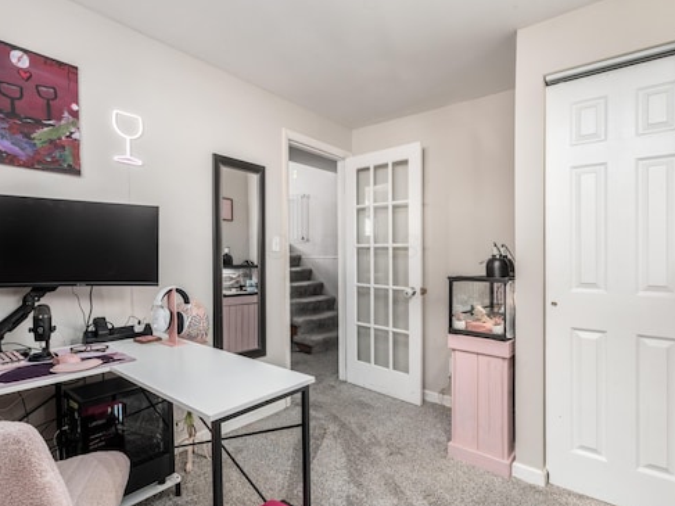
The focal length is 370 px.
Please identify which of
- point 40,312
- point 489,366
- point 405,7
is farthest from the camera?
point 489,366

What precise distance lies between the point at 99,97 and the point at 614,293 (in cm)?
288

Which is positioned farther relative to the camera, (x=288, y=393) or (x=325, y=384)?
(x=325, y=384)

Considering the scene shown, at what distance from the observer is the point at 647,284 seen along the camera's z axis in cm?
185

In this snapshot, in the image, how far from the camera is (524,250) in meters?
2.13

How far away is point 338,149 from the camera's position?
3603 mm

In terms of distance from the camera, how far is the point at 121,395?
1.77 metres

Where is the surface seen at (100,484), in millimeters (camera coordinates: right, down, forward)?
(-747, 727, 1168)

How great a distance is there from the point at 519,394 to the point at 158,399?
1.98 meters

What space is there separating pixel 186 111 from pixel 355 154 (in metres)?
1.84

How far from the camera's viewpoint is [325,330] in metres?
4.99

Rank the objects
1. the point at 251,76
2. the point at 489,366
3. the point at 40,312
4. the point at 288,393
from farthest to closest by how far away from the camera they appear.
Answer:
1. the point at 251,76
2. the point at 489,366
3. the point at 40,312
4. the point at 288,393

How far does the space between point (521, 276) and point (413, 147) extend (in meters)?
1.47

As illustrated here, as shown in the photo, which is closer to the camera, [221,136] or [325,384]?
[221,136]

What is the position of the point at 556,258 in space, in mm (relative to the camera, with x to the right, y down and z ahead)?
(1194, 29, 2061)

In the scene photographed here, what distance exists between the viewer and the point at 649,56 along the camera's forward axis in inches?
71.2

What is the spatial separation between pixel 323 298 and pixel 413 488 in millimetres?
3425

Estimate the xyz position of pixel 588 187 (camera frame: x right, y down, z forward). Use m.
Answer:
(1.32, -0.34, 1.98)

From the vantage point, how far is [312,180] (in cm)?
613

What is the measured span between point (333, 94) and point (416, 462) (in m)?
2.68

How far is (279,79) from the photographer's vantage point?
2.72 m

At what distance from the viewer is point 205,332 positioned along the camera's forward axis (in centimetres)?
222

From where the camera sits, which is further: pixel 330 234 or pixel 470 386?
pixel 330 234
